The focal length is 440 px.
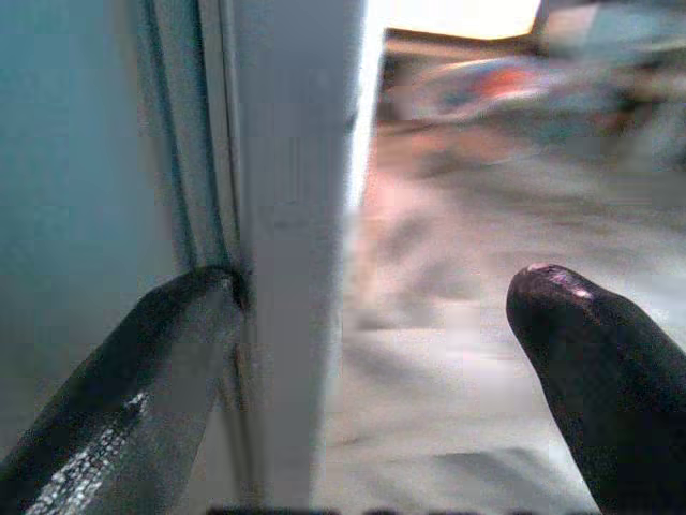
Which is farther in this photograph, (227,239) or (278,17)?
(227,239)

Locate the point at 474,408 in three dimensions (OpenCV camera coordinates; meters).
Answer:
(0.279, 0.329, 0.950)

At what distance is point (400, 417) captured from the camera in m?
0.92

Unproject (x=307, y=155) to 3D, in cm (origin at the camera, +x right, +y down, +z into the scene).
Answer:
(-0.7, -1.8, 7.9)

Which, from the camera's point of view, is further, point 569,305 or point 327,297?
point 327,297

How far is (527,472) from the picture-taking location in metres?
0.86

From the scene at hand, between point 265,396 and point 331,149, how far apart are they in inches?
2.99

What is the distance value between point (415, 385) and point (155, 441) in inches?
38.04

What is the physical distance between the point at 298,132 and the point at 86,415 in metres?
0.05

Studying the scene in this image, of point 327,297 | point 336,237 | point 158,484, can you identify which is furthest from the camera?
point 327,297

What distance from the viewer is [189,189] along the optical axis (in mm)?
93

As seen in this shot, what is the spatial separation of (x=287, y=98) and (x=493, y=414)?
100.0cm

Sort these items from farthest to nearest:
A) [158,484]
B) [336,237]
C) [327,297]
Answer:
[327,297] > [336,237] > [158,484]

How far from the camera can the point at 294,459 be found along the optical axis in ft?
0.49

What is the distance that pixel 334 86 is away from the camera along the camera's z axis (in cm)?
7.2

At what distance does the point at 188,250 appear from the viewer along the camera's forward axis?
10.0cm

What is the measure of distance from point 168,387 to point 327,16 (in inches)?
2.43

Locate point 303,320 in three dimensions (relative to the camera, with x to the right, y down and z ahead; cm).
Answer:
(-1.0, 1.5, 10.6)

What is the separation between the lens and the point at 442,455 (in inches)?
34.37

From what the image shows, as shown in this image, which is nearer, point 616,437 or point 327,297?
point 616,437

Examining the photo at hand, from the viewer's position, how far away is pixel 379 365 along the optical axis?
100.5 cm

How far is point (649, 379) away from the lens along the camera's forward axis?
0.06 meters
